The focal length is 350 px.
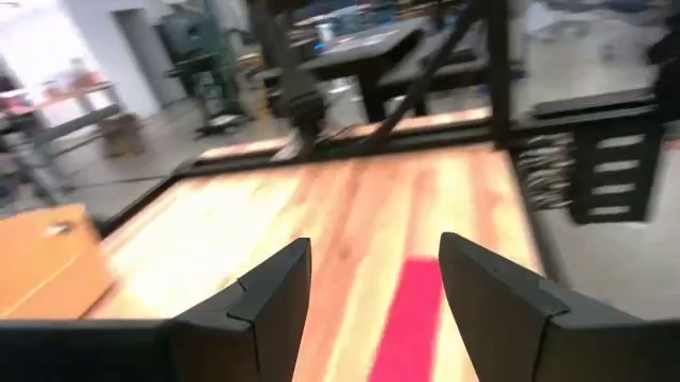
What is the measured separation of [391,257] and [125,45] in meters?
6.35

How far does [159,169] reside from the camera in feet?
12.31

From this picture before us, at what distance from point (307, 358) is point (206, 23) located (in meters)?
4.66

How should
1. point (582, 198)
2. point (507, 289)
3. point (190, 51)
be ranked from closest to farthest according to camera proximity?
point (507, 289) → point (582, 198) → point (190, 51)

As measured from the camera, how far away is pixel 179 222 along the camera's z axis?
0.62 metres

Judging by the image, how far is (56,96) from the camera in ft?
13.38

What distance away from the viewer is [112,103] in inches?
178.43

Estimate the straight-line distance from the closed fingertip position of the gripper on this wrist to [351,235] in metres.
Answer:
0.37

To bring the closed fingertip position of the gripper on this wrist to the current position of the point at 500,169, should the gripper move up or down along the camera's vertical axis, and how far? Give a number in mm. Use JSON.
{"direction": "up", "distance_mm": 59}

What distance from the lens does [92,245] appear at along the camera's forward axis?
47.2 centimetres

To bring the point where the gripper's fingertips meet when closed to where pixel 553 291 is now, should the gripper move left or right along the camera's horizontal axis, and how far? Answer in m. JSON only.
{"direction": "right", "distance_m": 0.033}

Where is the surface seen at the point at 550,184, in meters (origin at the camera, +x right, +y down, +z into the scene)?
(0.372, -0.019, 0.612)

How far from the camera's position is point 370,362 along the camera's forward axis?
0.987ft

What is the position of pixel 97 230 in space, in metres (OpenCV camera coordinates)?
(-0.472, 0.070, 0.656)

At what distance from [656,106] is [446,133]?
31.4 centimetres

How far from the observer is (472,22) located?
0.52m

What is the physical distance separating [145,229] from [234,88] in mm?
4444

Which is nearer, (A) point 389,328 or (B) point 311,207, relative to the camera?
(A) point 389,328

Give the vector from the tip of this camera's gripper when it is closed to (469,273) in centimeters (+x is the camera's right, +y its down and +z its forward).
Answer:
(2.2, 0.1, -2.3)

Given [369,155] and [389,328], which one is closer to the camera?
[389,328]

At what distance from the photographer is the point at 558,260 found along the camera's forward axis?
36.3cm

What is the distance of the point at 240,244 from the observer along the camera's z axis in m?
0.51

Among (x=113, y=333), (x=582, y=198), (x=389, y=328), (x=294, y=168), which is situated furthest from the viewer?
(x=294, y=168)

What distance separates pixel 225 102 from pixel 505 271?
5073 mm

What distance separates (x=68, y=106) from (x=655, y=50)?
17.535ft

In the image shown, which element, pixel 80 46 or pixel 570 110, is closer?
pixel 570 110

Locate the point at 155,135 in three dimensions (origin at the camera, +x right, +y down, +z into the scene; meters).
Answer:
(-2.821, -0.895, 5.160)
